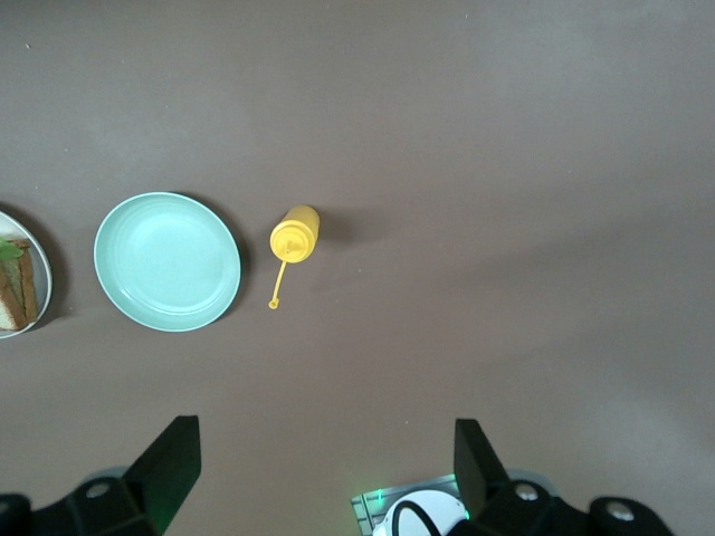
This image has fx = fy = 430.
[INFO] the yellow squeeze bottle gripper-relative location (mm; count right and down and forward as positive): -56, -60, 302
